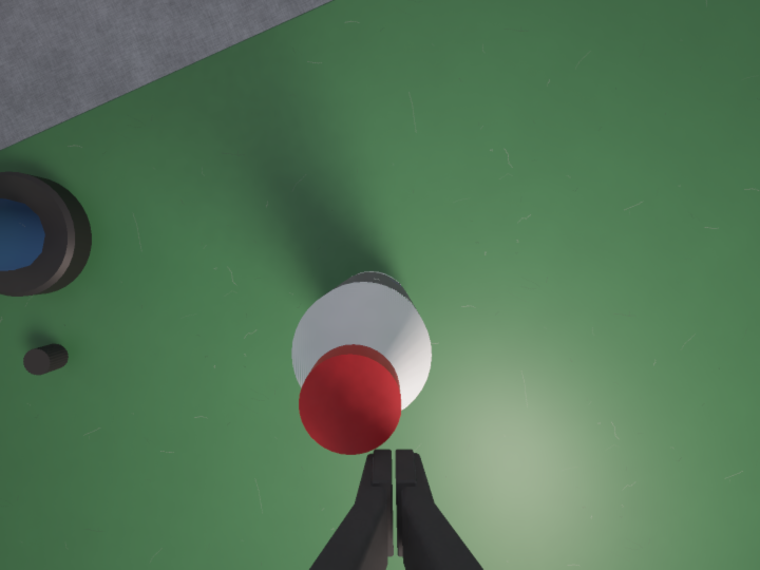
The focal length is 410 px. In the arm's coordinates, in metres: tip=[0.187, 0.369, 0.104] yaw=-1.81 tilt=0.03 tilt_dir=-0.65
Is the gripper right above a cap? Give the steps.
Cap: pixel (45, 359)
Where the gripper would land: (391, 415)
Offset right in the picture ≈ -0.253 m
Offset up in the picture ≈ -0.004 m
Picture right, in the arm's axes = (cos(yaw), sin(yaw)) = (cos(-1.81), sin(-1.81)) = (-0.237, -0.972)
Picture up, in the arm's axes = (-sin(yaw), cos(yaw)) = (0.972, -0.237)
Move = offset right · picture right + offset up · picture up = -0.253 · (-0.237, -0.972) + (-0.004) · (0.972, -0.237) = (0.056, 0.247) m
New position = tip + move = (0.187, 0.369) + (0.056, 0.247) = (0.243, 0.616) m
Length of the move = √(0.056² + 0.247²) = 0.253 m
Lined up (within 0.02 m)? 0.253 ≥ 0.02, so no
